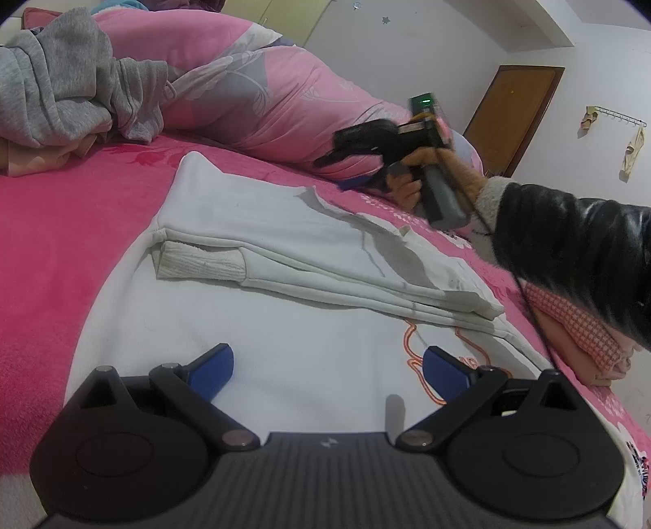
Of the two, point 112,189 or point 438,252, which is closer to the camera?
point 112,189

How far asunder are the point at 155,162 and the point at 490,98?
2.871 metres

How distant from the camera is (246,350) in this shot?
0.150 meters

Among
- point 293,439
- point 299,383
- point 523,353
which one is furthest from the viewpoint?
point 523,353

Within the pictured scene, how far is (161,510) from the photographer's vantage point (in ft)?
0.114

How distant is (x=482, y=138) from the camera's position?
6.954 ft

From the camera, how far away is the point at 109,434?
0.164 ft

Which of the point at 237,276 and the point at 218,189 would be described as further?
the point at 218,189

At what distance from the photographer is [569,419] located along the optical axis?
0.053m

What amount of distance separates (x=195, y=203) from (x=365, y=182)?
9.42 inches

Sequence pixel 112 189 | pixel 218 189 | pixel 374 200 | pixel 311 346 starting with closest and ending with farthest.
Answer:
1. pixel 311 346
2. pixel 112 189
3. pixel 218 189
4. pixel 374 200

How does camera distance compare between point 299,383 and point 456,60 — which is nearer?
point 299,383

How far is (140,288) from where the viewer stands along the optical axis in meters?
0.144

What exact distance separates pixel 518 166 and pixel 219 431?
2333 millimetres

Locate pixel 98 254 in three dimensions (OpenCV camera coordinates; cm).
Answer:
(-14.1, -1.5, 14.7)

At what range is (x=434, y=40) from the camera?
191.6cm

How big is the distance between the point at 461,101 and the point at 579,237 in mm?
2758

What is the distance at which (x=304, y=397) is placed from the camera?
0.140 metres

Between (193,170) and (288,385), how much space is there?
0.817 feet

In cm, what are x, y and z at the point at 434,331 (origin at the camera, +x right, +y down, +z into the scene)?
(9.9, 4.8, 26.7)

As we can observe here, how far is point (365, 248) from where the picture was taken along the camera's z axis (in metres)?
0.337

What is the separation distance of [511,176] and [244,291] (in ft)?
7.369

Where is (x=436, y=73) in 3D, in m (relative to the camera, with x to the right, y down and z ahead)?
(0.953, -1.803, 2.097)
